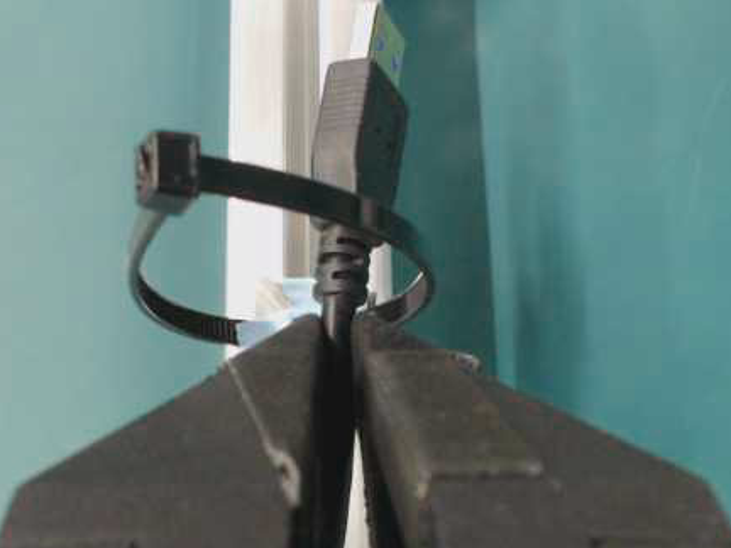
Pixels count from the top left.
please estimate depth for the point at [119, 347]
21.5 cm

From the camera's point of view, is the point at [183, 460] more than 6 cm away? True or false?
True

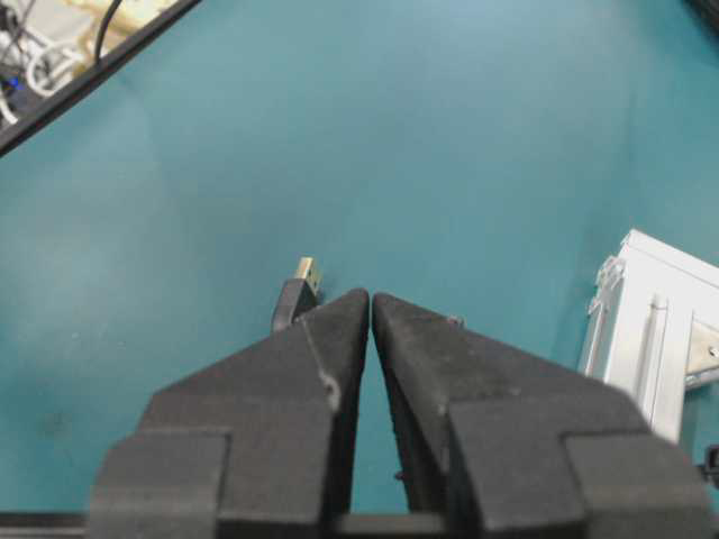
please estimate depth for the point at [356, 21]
31.9 cm

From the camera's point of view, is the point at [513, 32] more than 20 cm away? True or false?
True

